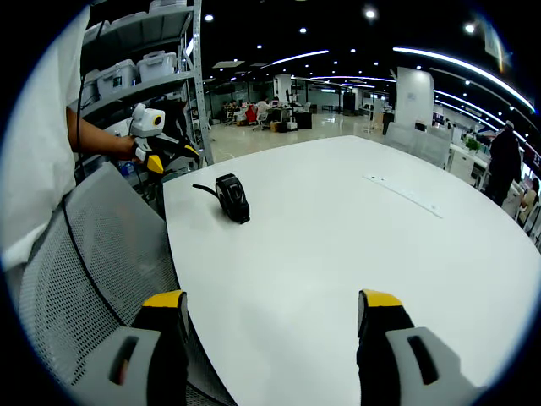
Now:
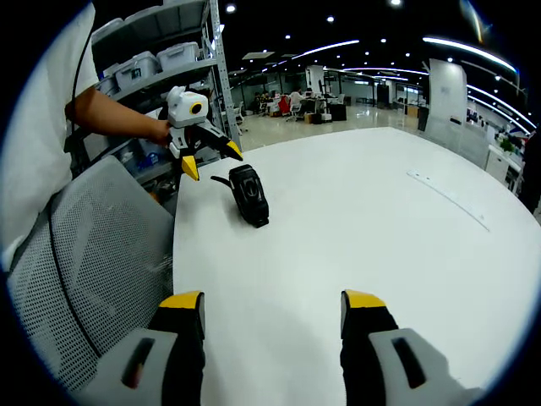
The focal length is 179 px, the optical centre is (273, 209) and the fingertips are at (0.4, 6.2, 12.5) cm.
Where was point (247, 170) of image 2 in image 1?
[231, 178]
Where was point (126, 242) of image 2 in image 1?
[127, 243]
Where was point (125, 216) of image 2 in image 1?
[124, 220]
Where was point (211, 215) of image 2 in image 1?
[198, 217]
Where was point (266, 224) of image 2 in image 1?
[248, 221]
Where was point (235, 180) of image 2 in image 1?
[222, 186]
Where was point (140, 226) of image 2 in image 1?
[137, 228]
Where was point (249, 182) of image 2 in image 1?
[234, 187]
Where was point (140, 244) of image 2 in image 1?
[140, 245]
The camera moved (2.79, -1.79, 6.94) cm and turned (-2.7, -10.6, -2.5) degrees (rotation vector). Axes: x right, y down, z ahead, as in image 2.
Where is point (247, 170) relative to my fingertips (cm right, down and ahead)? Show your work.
In image 1: (231, 178)
Lens distortion: small
Corrected for the turn = (231, 178) rotated by (2.7, 10.6, 2.5) degrees = (266, 169)
Parallax in x = 266 - 247 = 19 px
Pixels from centre = 266 - 273 = -7 px
Depth = (focal length * move right - pixels from centre * move ahead) / parallax = (179 * 2.79 - (-7) * 6.94) / 19 = (499.41 - (-48.58)) / 19 = 547.99 / 19 = 28.8 cm
Right of the camera ~ -4.4 cm
Down from the camera ~ -6.5 cm
Offset = (right, down, depth) - fingertips = (-4.4, -6.5, 28.8) - (0.4, 6.2, 12.5) = (-4.8, -12.7, 16.3) cm
If I closed now, would that point be between the fingertips? no
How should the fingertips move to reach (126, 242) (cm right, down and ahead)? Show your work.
In image 1: (127, 243)
Lens distortion: too large to triangulate
Depth ~ 19.6 cm
Right of the camera ~ -21.9 cm
Down from the camera ~ 4.8 cm
Offset = (right, down, depth) - fingertips = (-21.9, 4.8, 19.6) - (0.4, 6.2, 12.5) = (-22.3, -1.4, 7.1) cm
If I closed now, would that point be between the fingertips? no
